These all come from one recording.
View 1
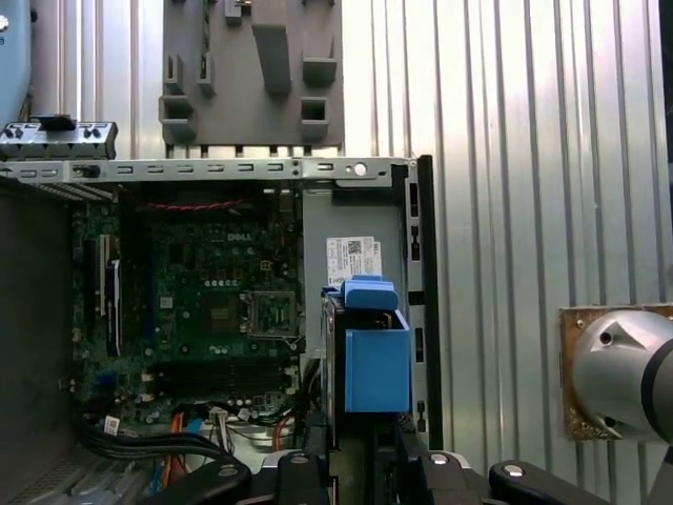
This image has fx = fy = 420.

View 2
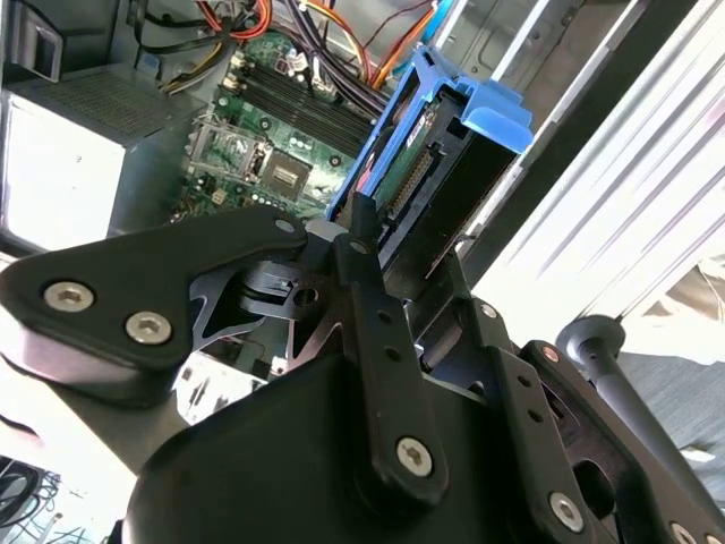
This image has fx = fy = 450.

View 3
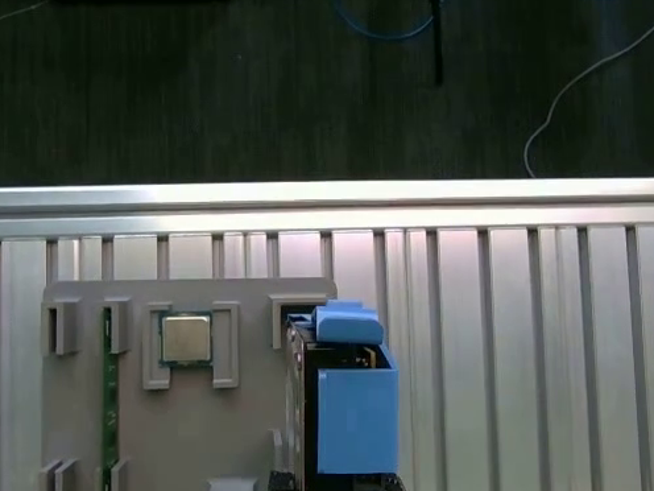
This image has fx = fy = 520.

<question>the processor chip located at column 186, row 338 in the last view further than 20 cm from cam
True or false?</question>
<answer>True.</answer>
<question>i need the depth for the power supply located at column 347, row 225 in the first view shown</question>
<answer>Around 32.9 cm.</answer>
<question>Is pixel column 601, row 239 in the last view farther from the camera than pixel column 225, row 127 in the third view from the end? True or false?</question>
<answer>False.</answer>
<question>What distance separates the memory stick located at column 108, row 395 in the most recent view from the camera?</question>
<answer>Around 33.3 cm.</answer>
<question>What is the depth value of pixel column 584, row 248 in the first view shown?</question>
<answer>Around 50.5 cm.</answer>
